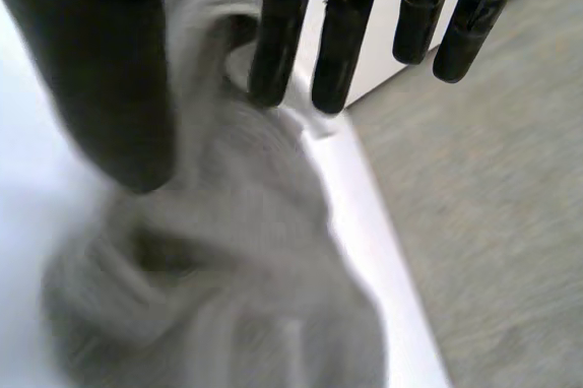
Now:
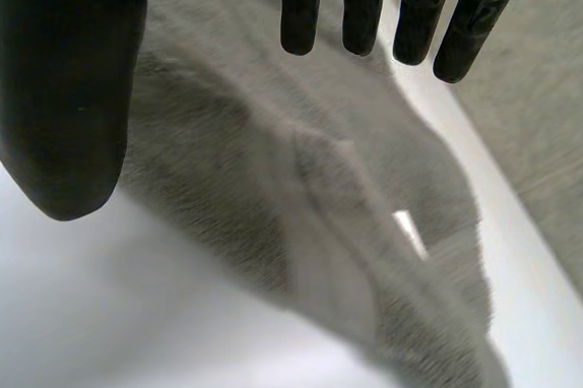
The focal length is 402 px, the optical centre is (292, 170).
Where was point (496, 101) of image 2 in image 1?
[431, 252]
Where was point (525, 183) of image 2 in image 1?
[447, 339]
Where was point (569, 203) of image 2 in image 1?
[483, 369]
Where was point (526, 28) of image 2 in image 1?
[464, 193]
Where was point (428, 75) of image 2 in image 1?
[373, 216]
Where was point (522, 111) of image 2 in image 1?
[452, 268]
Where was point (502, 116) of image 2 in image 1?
[434, 268]
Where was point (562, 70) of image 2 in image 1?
[489, 239]
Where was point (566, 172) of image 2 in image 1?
[483, 336]
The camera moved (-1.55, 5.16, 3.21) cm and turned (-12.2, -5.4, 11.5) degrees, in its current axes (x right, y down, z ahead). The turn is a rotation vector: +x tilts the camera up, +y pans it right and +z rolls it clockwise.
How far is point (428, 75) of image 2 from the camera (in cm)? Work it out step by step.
Match in image 1: (373, 216)
Lens distortion: small
With the camera's turn undone = (373, 216) rotated by (12.2, 5.4, -11.5) degrees = (413, 109)
Parallax in y = 109 - 75 = 34 px
Pixels from centre = 109 - 170 = -61 px
Depth = (focal length × move down - pixels from centre × move ahead) / parallax = (402 × 5.16 - (-61) × 3.21) / 34 = (2074.32 - (-195.81)) / 34 = 2270.13 / 34 = 66.8 cm
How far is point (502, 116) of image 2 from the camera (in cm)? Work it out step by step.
Match in image 1: (434, 268)
Lens distortion: small
With the camera's turn undone = (434, 268) rotated by (12.2, 5.4, -11.5) degrees = (483, 149)
Parallax in y = 149 - 116 = 33 px
Pixels from centre = 149 - 170 = -21 px
Depth = (focal length × move down - pixels from centre × move ahead) / parallax = (402 × 5.16 - (-21) × 3.21) / 33 = (2074.32 - (-67.41)) / 33 = 2141.73 / 33 = 64.9 cm
